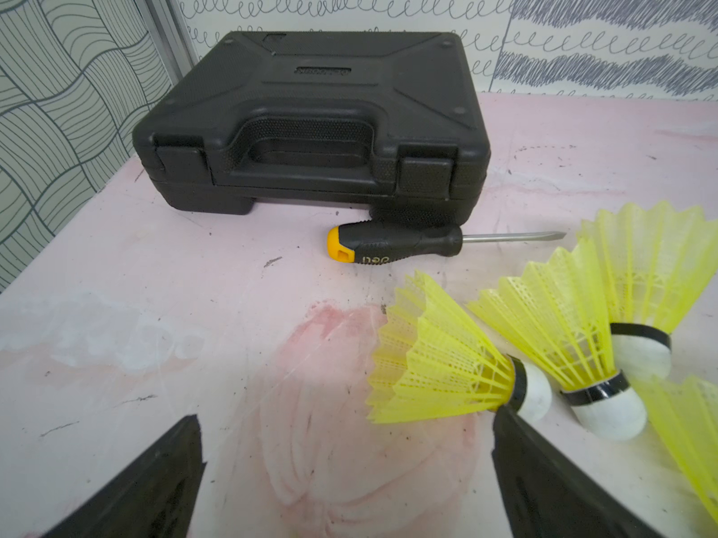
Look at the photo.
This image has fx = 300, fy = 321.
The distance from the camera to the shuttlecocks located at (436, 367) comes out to twelve centimetres.
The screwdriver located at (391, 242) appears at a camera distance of nineteen centimetres.
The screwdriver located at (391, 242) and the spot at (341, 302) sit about five centimetres from each other.
